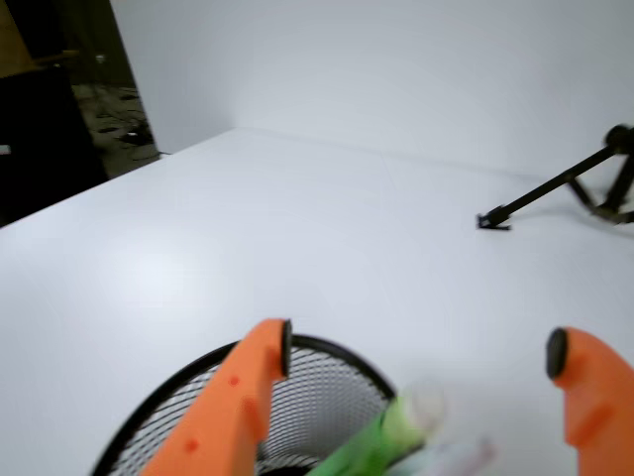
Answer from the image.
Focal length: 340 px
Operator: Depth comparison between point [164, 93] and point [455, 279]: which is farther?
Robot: point [164, 93]
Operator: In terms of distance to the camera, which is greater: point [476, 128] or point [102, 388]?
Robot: point [476, 128]
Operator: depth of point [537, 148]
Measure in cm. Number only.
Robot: 40.0
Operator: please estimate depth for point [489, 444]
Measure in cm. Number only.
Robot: 19.7
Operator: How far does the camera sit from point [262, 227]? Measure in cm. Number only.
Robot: 38.6
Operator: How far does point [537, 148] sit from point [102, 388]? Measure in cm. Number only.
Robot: 48.3
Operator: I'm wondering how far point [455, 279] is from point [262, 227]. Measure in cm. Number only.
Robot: 21.3
